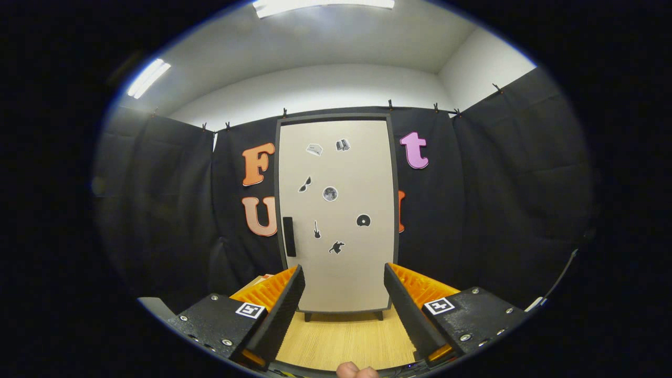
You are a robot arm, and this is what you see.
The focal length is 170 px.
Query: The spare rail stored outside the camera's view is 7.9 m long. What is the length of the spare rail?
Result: 7.9 m
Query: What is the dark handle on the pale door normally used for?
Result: Opening and closing the door
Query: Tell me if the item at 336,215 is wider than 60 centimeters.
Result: No
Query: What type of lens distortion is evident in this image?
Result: Strong fisheye distortion
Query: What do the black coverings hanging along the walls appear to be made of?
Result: The black coverings appear to be made of fabric.
